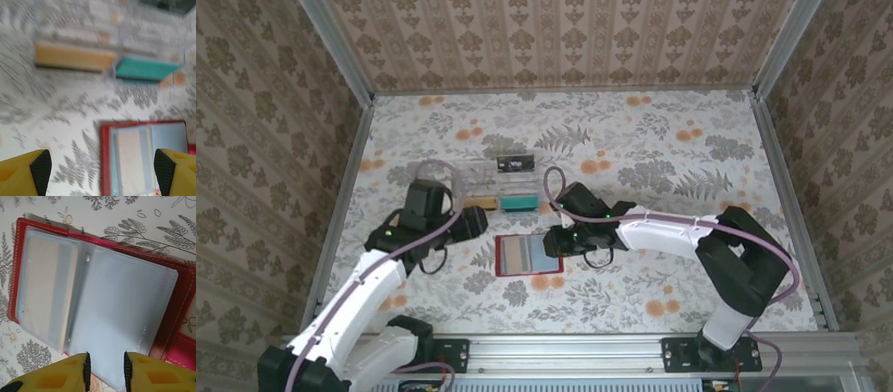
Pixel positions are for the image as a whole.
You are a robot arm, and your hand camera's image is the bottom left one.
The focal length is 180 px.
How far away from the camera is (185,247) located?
10.3 cm

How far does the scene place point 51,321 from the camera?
0.152 meters

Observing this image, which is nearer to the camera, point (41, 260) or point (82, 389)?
point (82, 389)

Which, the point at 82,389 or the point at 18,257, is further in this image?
the point at 18,257

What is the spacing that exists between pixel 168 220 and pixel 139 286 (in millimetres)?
44

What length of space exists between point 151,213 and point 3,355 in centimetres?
22.3

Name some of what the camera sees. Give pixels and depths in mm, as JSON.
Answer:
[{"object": "beige card", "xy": [52, 289], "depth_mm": 148}]

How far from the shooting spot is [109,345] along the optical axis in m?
0.128

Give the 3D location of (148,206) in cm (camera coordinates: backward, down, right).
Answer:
(-11.1, -5.6, 3.3)

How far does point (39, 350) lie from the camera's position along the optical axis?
0.182m

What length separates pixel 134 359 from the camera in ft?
0.259

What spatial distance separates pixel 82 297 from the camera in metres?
0.137

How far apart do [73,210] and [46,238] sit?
0.101ft

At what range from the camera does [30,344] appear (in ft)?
0.620

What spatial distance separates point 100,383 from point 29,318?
0.087m

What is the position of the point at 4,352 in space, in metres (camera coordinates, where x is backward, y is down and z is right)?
(-0.217, 0.070, -0.112)

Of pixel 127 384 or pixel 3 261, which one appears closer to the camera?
pixel 127 384

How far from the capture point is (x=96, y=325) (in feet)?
0.435
